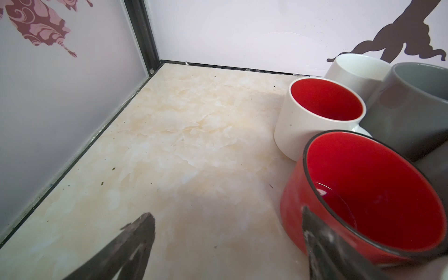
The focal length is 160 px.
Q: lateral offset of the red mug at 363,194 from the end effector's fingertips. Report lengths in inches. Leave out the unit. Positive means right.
5
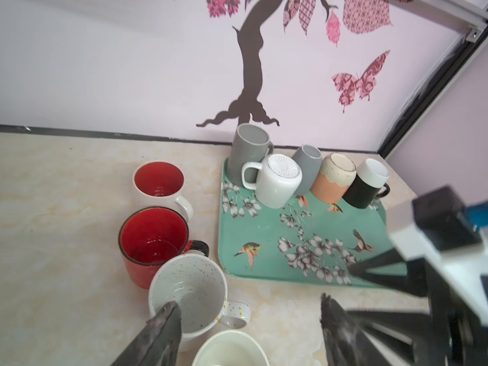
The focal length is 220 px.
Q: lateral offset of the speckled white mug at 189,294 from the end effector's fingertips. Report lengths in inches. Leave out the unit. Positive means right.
-4
